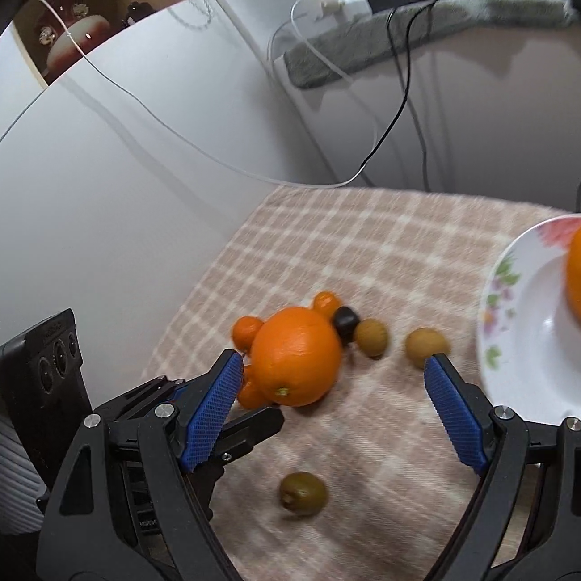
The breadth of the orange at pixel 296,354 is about 2.3 inches.
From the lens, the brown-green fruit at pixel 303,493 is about 5.1 inches away.
